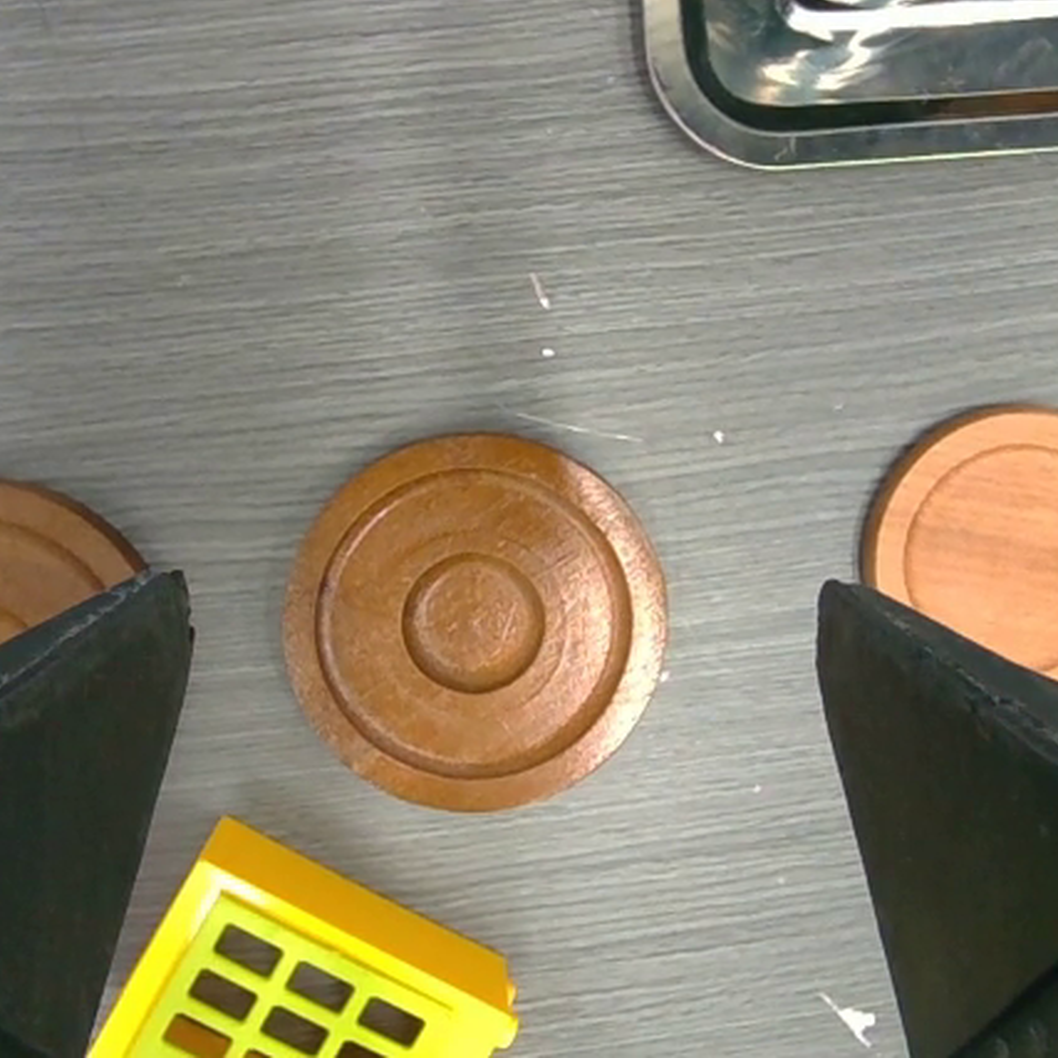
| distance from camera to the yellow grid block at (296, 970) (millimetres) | 288 |
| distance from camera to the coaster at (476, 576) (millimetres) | 308 |
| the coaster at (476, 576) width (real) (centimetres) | 11 |
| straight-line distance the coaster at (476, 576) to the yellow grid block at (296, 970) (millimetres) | 117 |
